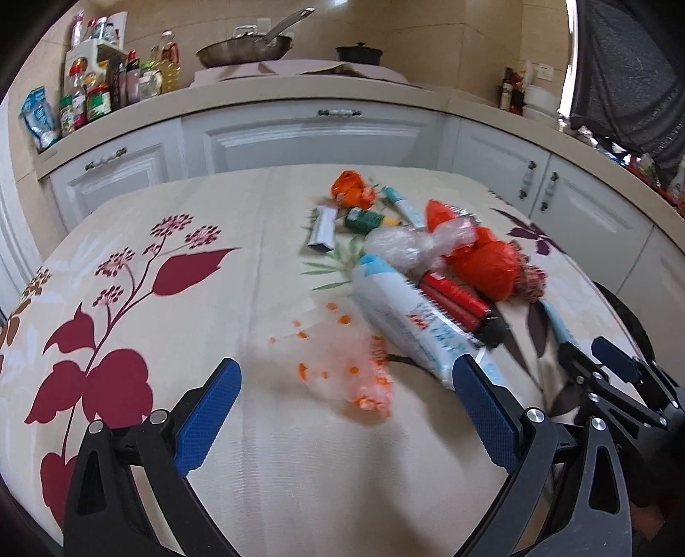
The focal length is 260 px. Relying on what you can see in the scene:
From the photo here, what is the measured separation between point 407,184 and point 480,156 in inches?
20.24

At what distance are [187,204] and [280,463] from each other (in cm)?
33.3

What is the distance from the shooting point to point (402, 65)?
2.880 ft

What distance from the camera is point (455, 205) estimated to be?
332mm

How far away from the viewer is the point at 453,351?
0.130 m

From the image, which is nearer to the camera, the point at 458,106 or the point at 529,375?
the point at 529,375

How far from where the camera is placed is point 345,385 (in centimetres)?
13.4

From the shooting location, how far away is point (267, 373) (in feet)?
0.449

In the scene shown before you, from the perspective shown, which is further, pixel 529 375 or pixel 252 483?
pixel 529 375

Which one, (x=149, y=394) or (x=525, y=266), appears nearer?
(x=149, y=394)

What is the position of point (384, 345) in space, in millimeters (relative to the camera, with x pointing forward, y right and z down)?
(155, 23, 35)

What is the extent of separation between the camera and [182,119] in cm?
40.8

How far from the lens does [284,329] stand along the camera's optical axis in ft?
0.528

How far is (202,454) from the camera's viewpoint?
66mm

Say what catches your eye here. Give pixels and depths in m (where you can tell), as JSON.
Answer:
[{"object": "black cap", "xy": [492, 331], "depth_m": 0.149}, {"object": "flowered tablecloth", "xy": [127, 389]}, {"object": "big white-and-blue tube", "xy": [410, 326], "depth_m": 0.141}]

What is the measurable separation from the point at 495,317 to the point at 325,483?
0.140m

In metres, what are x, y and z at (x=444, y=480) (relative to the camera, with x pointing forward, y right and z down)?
(0.096, 0.048, 0.093)

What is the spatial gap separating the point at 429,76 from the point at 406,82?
213 mm
